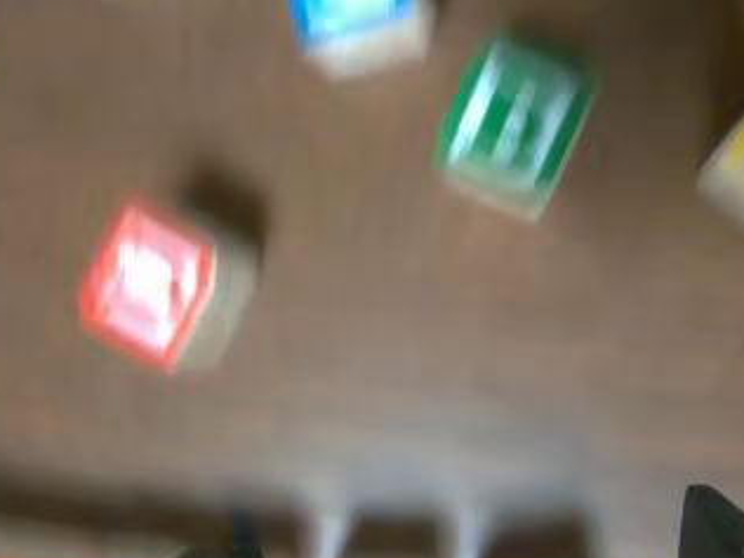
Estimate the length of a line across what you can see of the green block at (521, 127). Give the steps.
Physical size ≈ 3.0 cm
Endpoints: (457, 98), (571, 150)
Size in the image = √((571 − 457)² + (150 − 98)²) = 125 px
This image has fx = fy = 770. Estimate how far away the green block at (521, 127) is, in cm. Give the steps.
Distance from the camera = focal length × physical size ÷ size in the image = 770 × 3.0 ÷ 125 = 18.5 cm
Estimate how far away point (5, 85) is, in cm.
23.4
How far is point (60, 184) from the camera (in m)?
0.232
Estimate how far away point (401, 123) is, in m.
0.218
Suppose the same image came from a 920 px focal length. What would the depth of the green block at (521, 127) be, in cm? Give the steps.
Distance from the camera = focal length × physical size ÷ size in the image = 920 × 3.0 ÷ 125 = 22.1 cm
